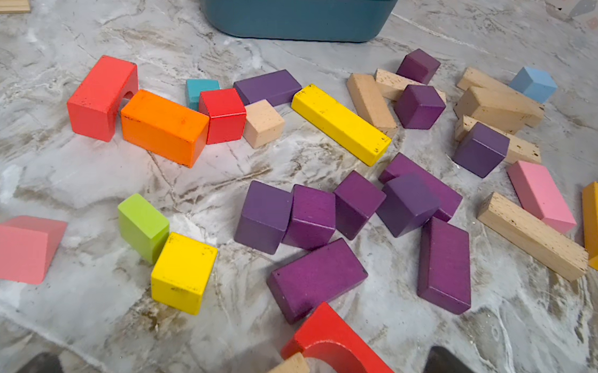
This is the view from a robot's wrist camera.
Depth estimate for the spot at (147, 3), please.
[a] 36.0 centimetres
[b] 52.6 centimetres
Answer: a
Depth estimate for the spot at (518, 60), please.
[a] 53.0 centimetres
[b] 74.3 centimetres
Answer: a
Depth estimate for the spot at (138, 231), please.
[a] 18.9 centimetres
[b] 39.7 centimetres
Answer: a
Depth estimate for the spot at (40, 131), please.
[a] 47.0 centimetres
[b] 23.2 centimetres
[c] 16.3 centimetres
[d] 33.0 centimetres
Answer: b
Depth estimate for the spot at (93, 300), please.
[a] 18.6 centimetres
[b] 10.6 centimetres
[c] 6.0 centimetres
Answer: a
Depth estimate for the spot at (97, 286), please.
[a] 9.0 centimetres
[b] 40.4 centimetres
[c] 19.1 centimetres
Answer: c
